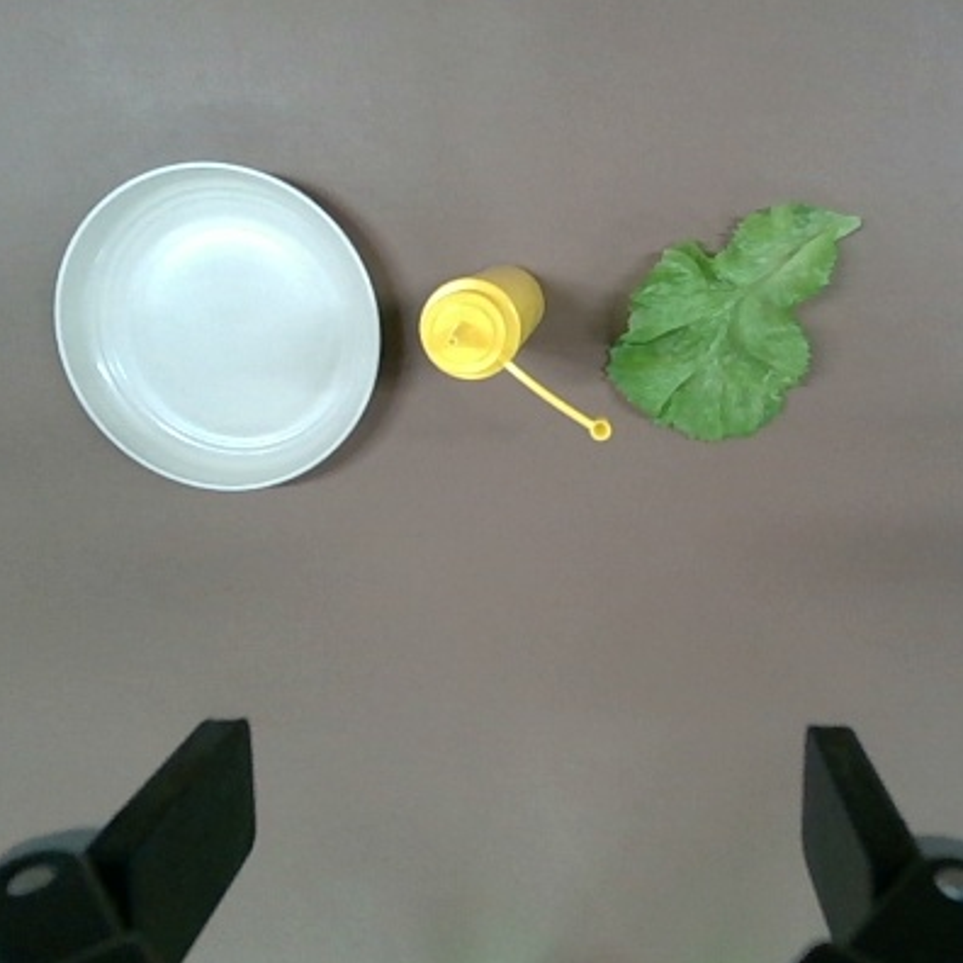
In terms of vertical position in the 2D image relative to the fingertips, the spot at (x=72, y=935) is further down.
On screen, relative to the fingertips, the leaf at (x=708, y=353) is higher.
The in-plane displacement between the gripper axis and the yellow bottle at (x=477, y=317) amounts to 4.3 cm left and 6.8 cm up.
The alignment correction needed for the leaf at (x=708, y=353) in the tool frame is 8.2 cm right and 4.3 cm up.
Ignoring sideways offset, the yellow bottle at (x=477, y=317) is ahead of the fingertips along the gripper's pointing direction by 28.2 cm.
